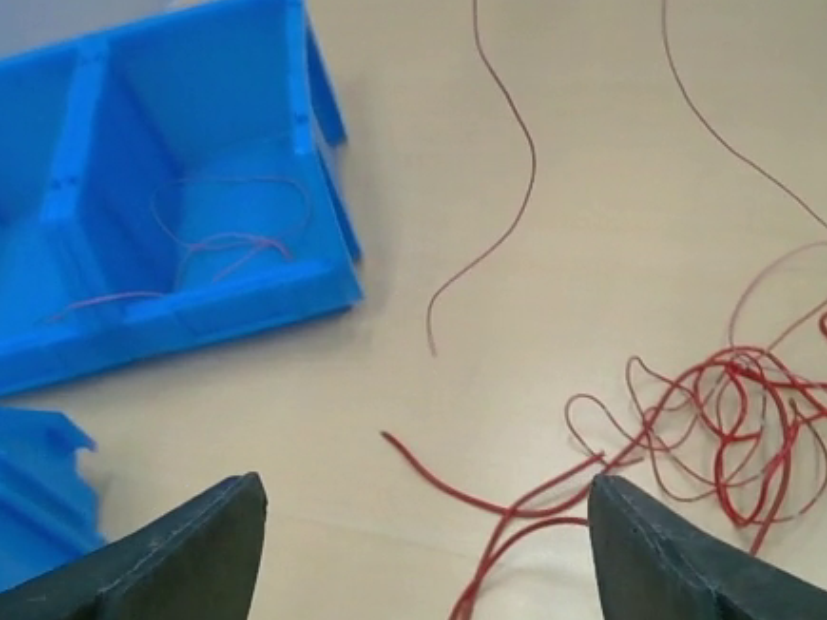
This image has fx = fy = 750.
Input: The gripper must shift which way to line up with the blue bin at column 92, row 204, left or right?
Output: left
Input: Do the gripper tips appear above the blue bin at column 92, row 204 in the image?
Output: no
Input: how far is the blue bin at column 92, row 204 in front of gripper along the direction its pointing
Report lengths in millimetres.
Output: 287mm
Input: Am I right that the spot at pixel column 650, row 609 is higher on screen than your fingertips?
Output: no
